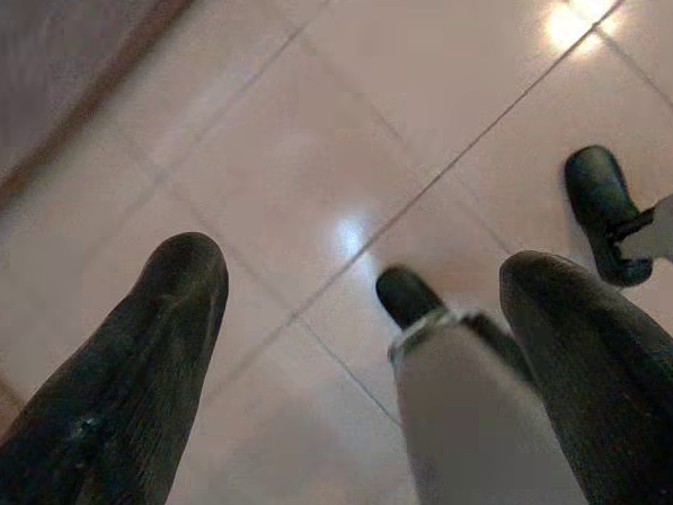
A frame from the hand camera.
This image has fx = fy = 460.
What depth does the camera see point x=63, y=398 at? 0.058 meters.
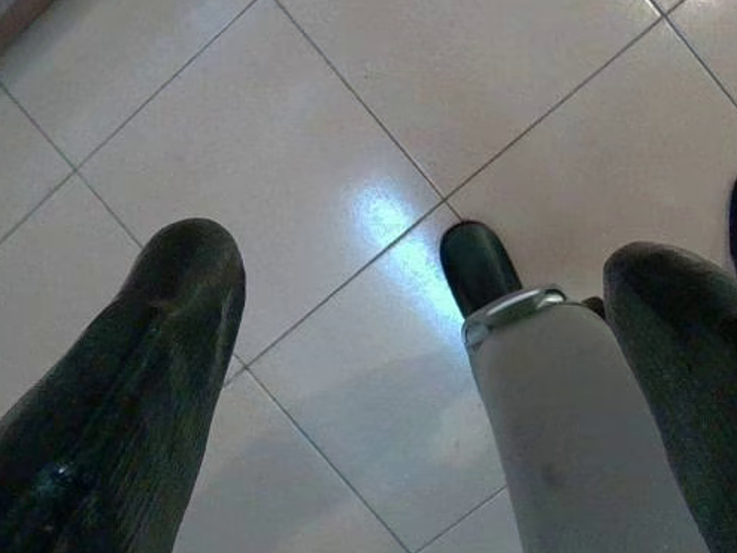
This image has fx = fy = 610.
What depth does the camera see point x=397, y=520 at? 0.697 meters.
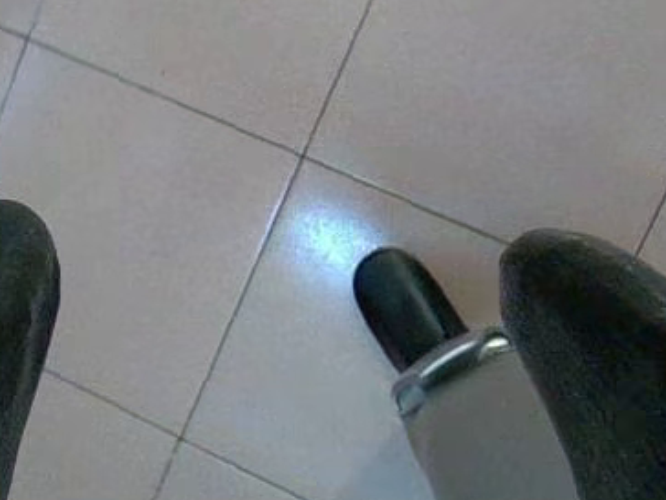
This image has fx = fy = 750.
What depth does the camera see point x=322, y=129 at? 0.655 meters.
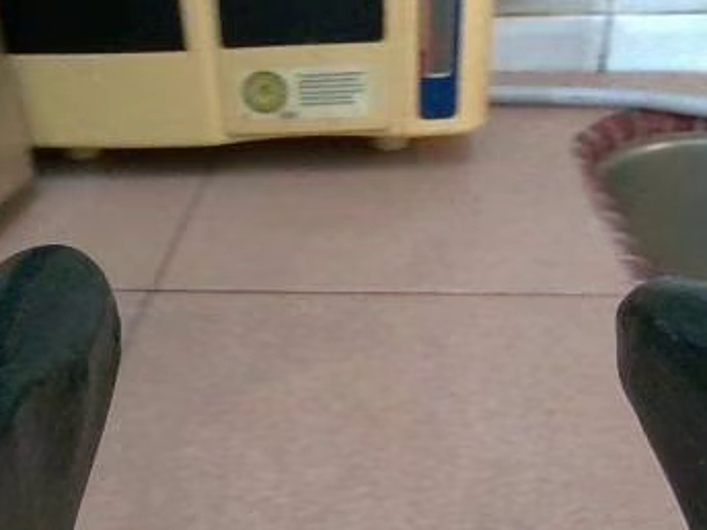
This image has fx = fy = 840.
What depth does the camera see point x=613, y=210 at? 0.359 meters.
